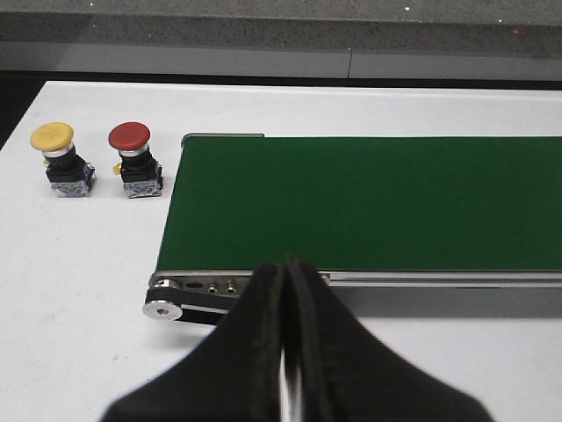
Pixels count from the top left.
(1) i need the depth for the spot at pixel [435, 40]
(A) 103.7 cm
(B) 378.1 cm
(C) 198.0 cm
(D) 54.3 cm
Solution: D
(2) camera to the spot at pixel [133, 293] distance pls
(A) 38.4 cm
(B) 4.5 cm
(C) 18.8 cm
(D) 9.2 cm
Solution: A
(3) From where this photo was taken, how far away is the spot at pixel [334, 195]?
(A) 20.3 cm
(B) 37.1 cm
Solution: B
(4) How far off is the spot at pixel [167, 189] from whoever took this picture?
(A) 46.8 cm
(B) 68.2 cm
Solution: A
(5) Estimate depth: the spot at pixel [130, 396].
(A) 5.5 cm
(B) 3.9 cm
(C) 10.9 cm
(D) 7.8 cm
Solution: A
(6) What is the depth value of the spot at pixel [301, 309]?
(A) 5.0 cm
(B) 1.7 cm
(C) 2.9 cm
(D) 8.5 cm
Solution: D
(7) Where along the depth axis is the spot at pixel [275, 345], counting from the camera?
(A) 7.2 cm
(B) 3.5 cm
(C) 0.8 cm
(D) 1.7 cm
Solution: A
